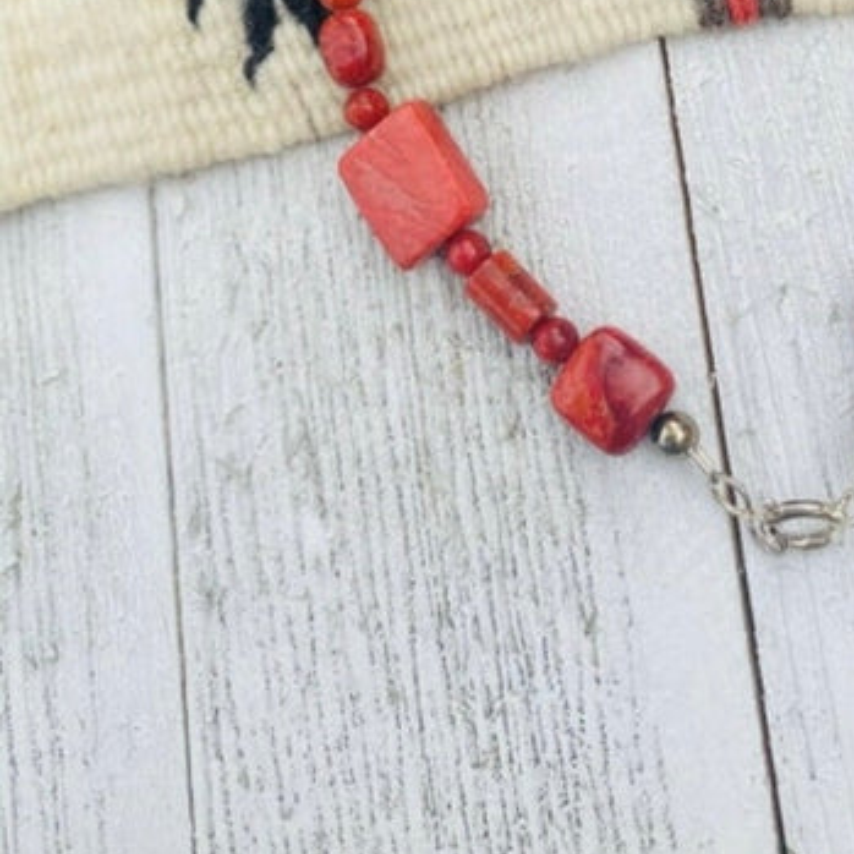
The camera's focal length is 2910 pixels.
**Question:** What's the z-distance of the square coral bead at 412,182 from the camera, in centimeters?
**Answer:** 23.5

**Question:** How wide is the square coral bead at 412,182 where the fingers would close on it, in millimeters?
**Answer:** 11

